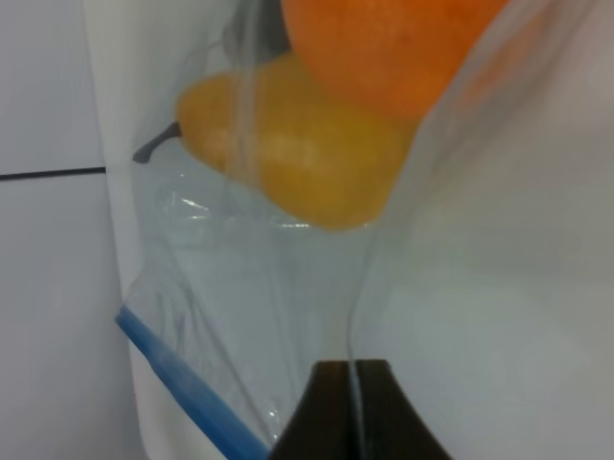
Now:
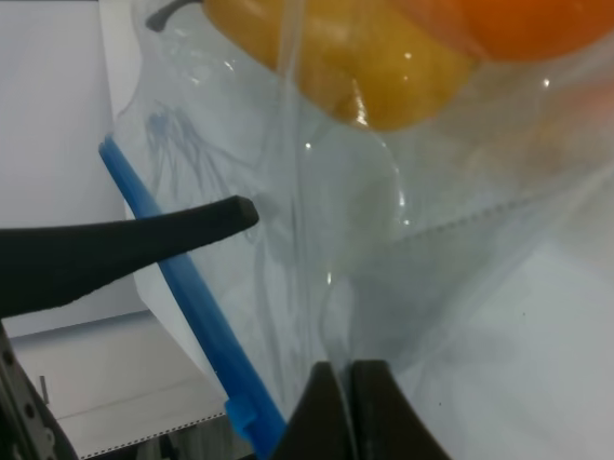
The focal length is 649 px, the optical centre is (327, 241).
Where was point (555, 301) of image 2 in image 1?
[537, 454]
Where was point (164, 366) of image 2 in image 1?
out of view
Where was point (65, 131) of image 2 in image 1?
[74, 293]
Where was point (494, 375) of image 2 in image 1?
out of view
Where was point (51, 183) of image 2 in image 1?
[60, 344]
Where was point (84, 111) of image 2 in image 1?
[93, 273]
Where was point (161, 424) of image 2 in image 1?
out of view
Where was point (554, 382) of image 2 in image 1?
out of view
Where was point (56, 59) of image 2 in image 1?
[66, 228]
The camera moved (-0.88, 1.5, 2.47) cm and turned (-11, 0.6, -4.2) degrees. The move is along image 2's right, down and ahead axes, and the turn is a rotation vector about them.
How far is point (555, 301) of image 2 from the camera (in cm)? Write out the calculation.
Match in image 1: (537, 454)
Lens distortion: small
Corrected for the turn = (537, 454) rotated by (11, -0.6, 4.2) degrees = (509, 336)
Shift in x = 509 − 555 = -46 px
Pixels from centre = 509 − 327 = 182 px
Depth = (focal length × move right − pixels from centre × move ahead) ÷ shift = (649 × (-0.88) − 182 × 2.47) ÷ (-46) = (-571.12 − 449.54) ÷ (-46) = -1020.66 ÷ (-46) = 22.2 cm
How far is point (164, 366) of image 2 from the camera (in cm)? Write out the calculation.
Match in image 1: out of view, so can't triangulate
Estimated depth ≈ 118.9 cm
